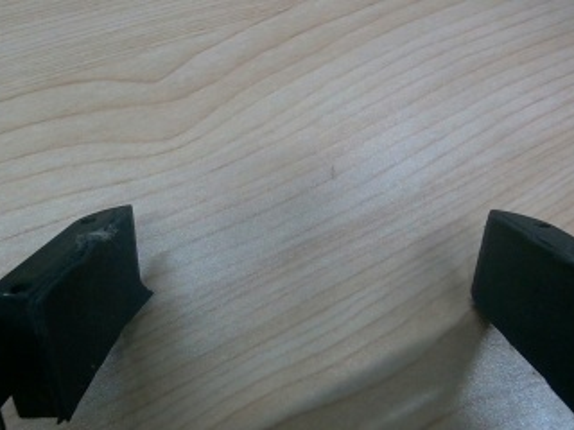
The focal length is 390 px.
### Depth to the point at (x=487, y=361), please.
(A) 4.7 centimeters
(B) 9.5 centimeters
B

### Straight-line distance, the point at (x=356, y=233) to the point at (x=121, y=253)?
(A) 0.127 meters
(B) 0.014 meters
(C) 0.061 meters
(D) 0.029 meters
C

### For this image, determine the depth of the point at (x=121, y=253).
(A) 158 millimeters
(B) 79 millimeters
B

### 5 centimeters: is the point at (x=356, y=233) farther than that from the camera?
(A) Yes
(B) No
A

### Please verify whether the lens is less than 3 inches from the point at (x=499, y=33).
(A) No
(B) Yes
A

